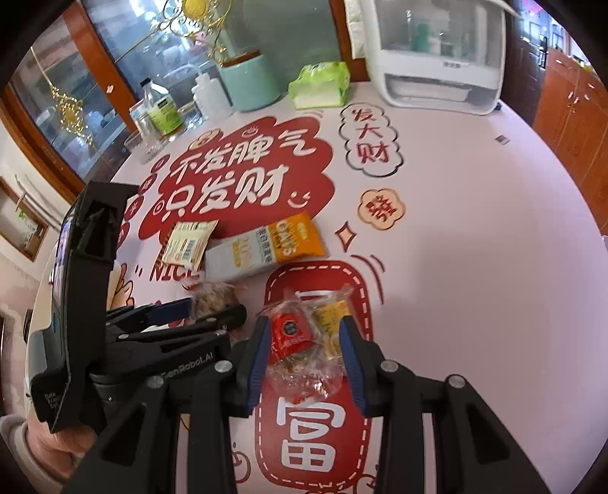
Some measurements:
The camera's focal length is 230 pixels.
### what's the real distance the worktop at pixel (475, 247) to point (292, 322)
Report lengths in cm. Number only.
18.8

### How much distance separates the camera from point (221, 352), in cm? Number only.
12.1

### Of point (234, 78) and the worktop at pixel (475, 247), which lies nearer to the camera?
worktop at pixel (475, 247)

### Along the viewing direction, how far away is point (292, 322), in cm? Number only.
15.3

